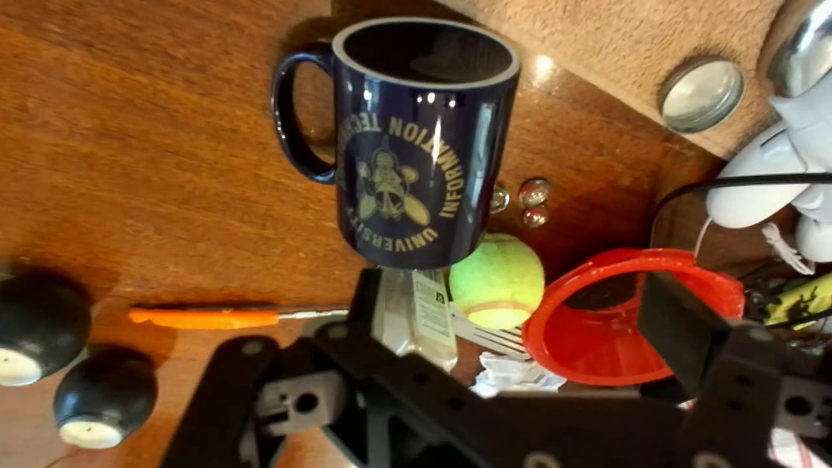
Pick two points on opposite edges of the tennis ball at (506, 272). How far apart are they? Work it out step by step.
Actual size ≈ 6.1 cm
Opposite edges: (467, 317), (530, 247)
Apparent size = √((530 - 467)² + (317 - 247)²) = 94 px
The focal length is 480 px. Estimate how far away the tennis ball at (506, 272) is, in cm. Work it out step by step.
Distance = focal length · actual size / apparent size = 480 · 6.1 / 94 = 31.1 cm
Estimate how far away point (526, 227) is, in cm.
33.5
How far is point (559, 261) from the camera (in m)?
0.36
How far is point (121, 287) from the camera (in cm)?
33.5
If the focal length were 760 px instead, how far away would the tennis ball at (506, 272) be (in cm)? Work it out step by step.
Distance = focal length · actual size / apparent size = 760 · 6.1 / 94 = 49.3 cm
